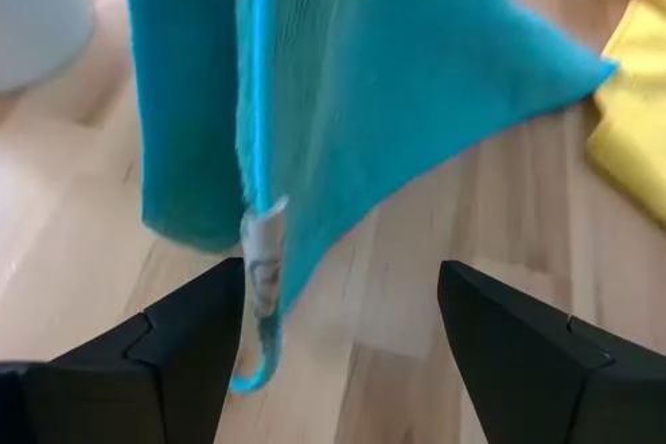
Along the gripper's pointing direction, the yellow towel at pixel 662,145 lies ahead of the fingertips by 119 millimetres.
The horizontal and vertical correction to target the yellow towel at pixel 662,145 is 167 millimetres to the right and 9 millimetres up.
